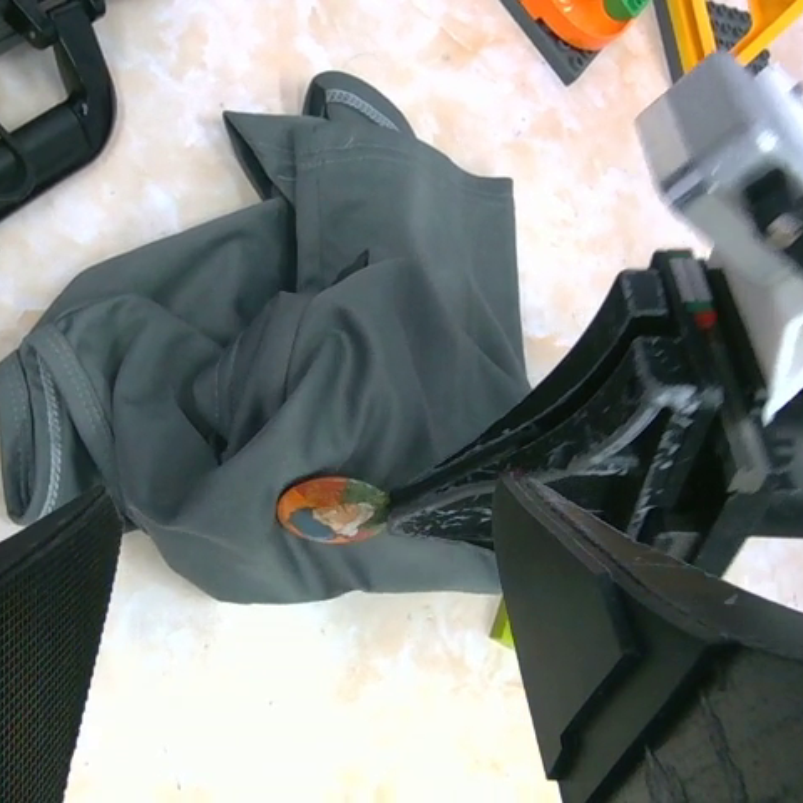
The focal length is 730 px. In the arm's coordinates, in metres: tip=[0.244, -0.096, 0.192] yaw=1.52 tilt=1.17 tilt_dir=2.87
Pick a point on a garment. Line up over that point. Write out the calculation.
Garment: at (285, 350)
Going straight down, the gripper lands at: (152, 533)
Offset right in the picture: about 0.043 m
Offset up in the picture: about 0.069 m
Picture right, in the arm's axes = (cos(yaw), sin(yaw)) = (cos(1.52), sin(1.52)) = (0.051, 0.999)
Picture up, in the arm's axes = (-sin(yaw), cos(yaw)) = (-0.999, 0.051)
Move = offset right * picture right + offset up * picture up = 0.043 * (0.051, 0.999) + 0.069 * (-0.999, 0.051) = (-0.067, 0.046) m
Target = tip + move = (0.244, -0.096) + (-0.067, 0.046) = (0.177, -0.050) m
Distance to move = sqrt((-0.067)^2 + 0.046^2) = 0.081 m
Already lined up (within 0.02 m)? 0.081 >= 0.02, so no
